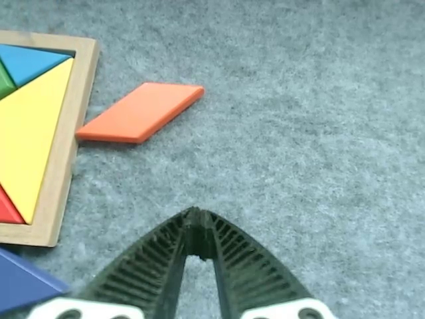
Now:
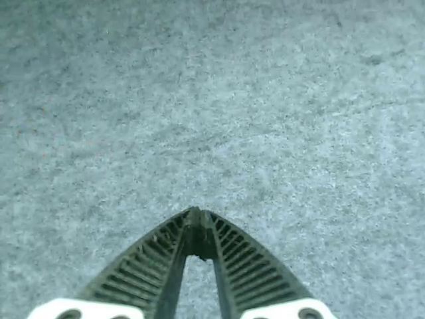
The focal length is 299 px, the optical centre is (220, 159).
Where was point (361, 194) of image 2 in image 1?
out of view
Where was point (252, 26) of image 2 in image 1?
[395, 21]
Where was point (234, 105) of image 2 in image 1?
[354, 98]
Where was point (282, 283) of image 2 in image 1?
on the gripper
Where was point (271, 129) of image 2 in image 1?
[386, 138]
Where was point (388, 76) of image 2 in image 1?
out of view
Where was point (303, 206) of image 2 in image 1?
[397, 227]
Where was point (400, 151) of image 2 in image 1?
out of view
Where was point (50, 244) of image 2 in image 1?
[137, 172]
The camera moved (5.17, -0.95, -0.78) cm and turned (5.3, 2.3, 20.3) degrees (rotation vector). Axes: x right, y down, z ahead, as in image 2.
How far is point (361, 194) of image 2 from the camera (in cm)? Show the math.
In image 1: out of view, so can't triangulate
Estimated depth: about 17.5 cm
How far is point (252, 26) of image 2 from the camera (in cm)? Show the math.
In image 1: (395, 21)
Lens distortion: small
With the camera's turn undone = (395, 21) rotated by (-5.3, -2.3, -20.3) degrees = (322, 9)
Disparity in x = 322 - 252 = 70 px
Pixels from centre = 322 - 220 = 102 px
Depth = (focal length * move right - pixels from centre * move ahead) / disparity = (299 * 5.17 - 102 * (-0.78)) / 70 = (1545.83 - (-79.56)) / 70 = 1625.39 / 70 = 23.2 cm
